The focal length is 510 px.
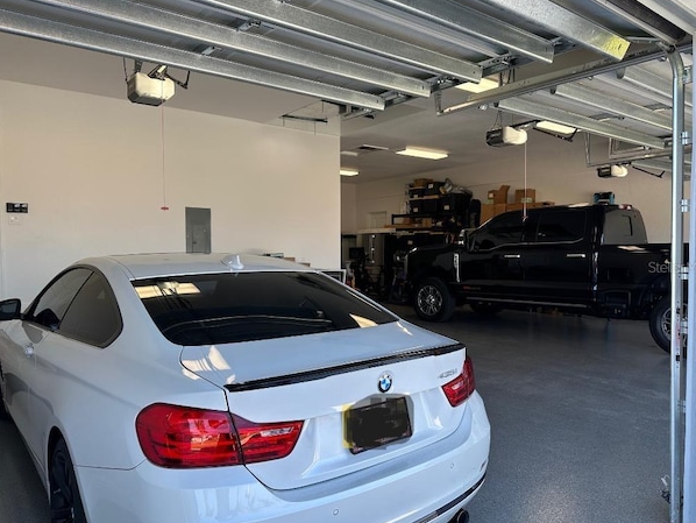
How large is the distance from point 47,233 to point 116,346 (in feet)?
18.8

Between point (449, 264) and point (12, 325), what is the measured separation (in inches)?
274

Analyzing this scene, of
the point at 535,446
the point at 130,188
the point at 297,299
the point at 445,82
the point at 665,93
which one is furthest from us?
the point at 130,188

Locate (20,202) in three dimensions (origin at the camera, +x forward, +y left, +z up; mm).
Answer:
(6467, 4154, 752)

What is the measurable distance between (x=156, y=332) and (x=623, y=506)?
8.34ft

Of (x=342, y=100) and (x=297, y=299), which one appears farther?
(x=342, y=100)

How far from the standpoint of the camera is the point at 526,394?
471cm

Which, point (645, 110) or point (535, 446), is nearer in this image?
point (535, 446)

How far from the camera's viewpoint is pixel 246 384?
1.53m

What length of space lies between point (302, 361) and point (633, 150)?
28.7 ft

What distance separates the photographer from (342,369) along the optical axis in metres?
1.69

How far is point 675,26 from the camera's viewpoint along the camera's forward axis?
261cm

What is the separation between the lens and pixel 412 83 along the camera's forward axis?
13.3 ft

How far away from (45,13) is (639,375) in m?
6.06

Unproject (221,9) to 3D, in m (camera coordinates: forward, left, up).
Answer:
(2.78, 0.68, 1.36)

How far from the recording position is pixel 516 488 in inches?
113

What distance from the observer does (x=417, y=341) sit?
2.09 meters

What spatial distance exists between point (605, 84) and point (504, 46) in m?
2.61

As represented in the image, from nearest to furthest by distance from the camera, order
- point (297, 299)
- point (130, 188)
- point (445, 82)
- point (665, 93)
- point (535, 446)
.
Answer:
point (297, 299)
point (535, 446)
point (445, 82)
point (665, 93)
point (130, 188)

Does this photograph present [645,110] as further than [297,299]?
Yes

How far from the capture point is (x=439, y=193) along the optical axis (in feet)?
45.0

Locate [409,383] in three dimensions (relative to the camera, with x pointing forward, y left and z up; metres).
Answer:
(1.82, -0.22, -0.43)

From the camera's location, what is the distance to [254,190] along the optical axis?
340 inches
